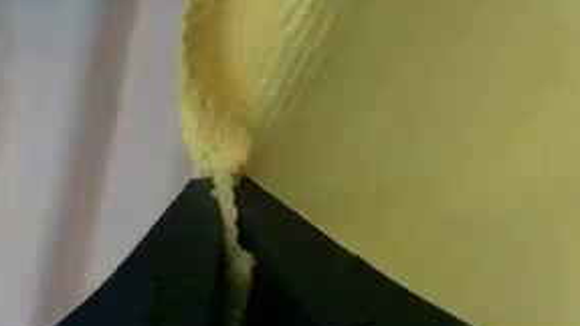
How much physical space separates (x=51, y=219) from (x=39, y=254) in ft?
0.077

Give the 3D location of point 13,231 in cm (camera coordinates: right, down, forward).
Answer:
(-16.3, 4.2, 37.1)

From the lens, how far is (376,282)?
73 mm

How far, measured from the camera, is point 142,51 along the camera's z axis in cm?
31.0

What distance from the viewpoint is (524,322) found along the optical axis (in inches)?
7.15

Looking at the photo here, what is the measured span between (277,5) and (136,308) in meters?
0.076

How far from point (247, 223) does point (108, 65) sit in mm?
255

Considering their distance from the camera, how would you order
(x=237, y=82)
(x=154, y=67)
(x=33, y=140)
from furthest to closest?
(x=33, y=140)
(x=154, y=67)
(x=237, y=82)

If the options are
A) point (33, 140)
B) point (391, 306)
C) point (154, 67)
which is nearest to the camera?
point (391, 306)

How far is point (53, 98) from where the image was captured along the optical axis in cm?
34.5

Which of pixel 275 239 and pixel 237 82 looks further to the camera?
pixel 237 82

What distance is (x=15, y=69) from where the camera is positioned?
0.360m

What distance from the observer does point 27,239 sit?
36.5 cm

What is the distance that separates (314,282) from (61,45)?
30.4 cm

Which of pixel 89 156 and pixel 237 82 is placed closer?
pixel 237 82

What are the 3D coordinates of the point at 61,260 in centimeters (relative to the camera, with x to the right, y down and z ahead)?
(-12.5, 5.4, 35.0)

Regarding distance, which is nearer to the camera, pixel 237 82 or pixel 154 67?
pixel 237 82

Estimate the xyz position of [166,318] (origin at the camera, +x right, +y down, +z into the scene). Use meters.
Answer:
(-0.012, 0.015, 0.062)

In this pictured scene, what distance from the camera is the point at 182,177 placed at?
30.3 cm

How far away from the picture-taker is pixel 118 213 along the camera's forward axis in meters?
0.326

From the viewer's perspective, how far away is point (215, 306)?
7.2cm

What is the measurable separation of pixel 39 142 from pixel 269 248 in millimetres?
307
